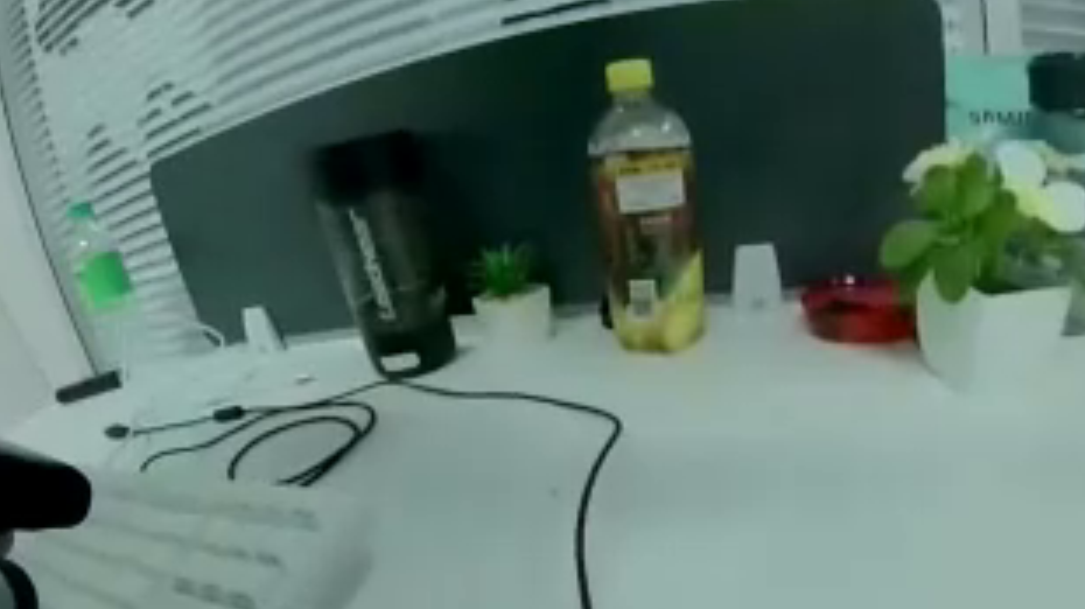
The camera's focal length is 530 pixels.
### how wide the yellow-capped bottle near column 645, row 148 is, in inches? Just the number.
2.4

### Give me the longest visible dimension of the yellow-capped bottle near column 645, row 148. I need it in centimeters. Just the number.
19.9

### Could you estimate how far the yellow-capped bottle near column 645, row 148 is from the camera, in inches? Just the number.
12.5

